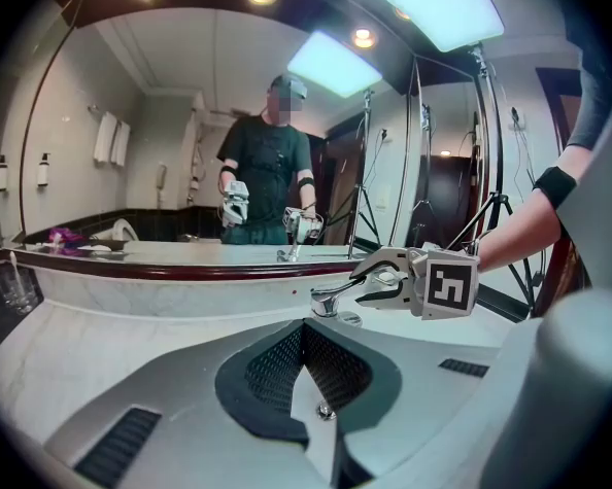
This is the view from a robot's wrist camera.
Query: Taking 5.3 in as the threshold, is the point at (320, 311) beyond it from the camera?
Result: yes
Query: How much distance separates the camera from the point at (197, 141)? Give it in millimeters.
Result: Roughly 1482 mm from the viewpoint.
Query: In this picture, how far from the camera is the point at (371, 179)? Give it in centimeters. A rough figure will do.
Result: It's 105 cm away.
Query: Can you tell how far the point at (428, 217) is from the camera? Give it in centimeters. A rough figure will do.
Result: Roughly 75 cm from the viewpoint.
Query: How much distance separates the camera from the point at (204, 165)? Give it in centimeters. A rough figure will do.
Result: About 164 cm from the camera.
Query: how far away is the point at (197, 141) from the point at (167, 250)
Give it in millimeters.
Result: Just about 1747 mm.
